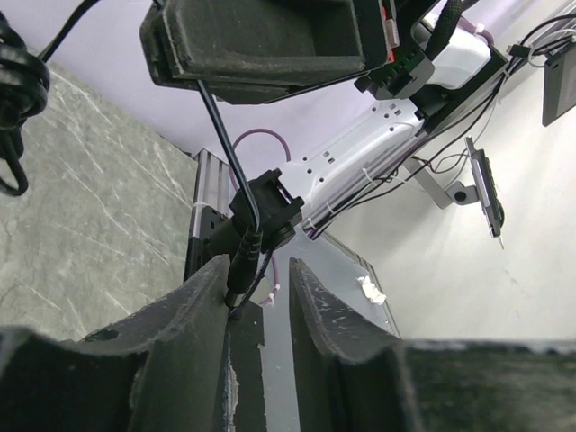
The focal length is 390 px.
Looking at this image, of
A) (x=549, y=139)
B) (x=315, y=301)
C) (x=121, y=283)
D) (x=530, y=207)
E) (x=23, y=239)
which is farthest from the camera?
(x=530, y=207)

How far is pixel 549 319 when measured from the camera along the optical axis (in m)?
1.765

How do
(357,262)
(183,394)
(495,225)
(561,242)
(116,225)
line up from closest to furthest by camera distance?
(183,394), (116,225), (495,225), (357,262), (561,242)

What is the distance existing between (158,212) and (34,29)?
379 millimetres

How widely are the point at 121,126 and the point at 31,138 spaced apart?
0.572ft

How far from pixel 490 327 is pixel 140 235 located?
1.709 meters

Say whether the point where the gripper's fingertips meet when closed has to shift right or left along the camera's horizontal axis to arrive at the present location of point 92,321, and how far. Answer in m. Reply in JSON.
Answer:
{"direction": "left", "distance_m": 0.169}

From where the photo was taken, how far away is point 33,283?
0.330 metres

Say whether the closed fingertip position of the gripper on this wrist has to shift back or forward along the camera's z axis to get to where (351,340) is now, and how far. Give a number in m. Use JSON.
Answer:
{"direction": "back", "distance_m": 0.076}

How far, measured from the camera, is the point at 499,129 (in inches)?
40.59

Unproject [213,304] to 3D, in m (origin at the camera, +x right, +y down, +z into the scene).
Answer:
(-0.020, 0.024, 0.105)

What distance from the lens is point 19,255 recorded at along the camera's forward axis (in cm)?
33.8

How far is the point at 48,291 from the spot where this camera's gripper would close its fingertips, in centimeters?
28.0

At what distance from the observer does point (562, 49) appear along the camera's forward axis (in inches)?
25.38

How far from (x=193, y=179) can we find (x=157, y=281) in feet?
0.856

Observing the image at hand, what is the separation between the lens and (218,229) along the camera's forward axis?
0.542 m

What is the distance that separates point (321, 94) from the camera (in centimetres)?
72.7

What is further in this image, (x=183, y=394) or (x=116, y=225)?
(x=116, y=225)

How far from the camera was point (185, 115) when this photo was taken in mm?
720

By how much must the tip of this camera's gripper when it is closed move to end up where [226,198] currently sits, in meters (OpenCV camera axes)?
(-0.100, -0.050, 0.550)

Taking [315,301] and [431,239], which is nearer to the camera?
[315,301]

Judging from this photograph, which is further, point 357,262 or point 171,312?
point 357,262

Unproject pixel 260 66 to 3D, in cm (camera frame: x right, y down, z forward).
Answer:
(-0.7, -3.8, 9.9)

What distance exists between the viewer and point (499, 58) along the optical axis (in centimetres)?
44.3

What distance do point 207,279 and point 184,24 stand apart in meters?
0.066

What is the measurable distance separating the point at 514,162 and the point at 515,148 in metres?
0.049

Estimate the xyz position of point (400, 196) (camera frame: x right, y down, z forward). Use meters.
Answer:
(0.323, -0.055, 1.130)
